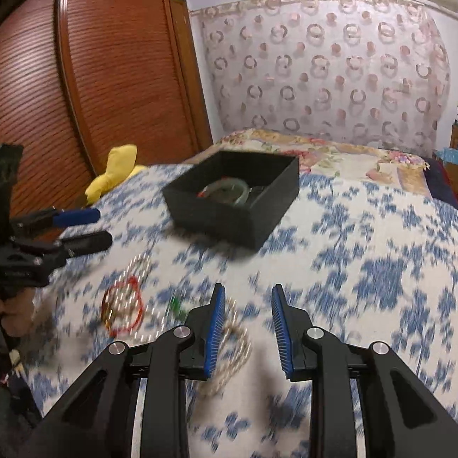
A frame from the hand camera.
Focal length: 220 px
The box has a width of 148 mm.
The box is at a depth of 197 mm.
